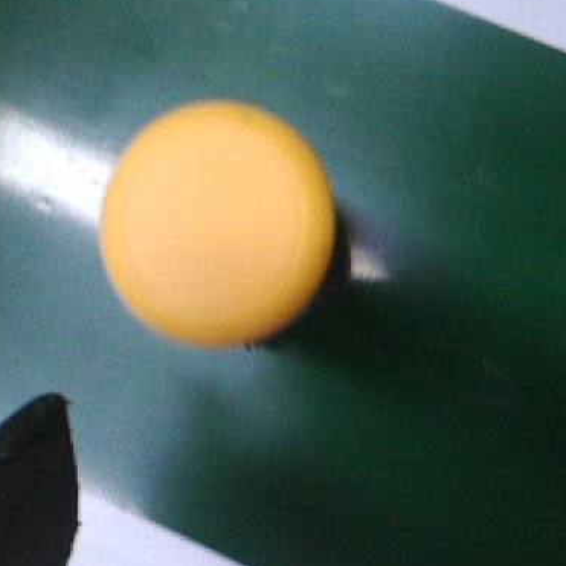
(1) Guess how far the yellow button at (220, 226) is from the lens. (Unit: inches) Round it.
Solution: 4 inches.
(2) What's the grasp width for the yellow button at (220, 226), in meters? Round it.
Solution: 0.04 meters.
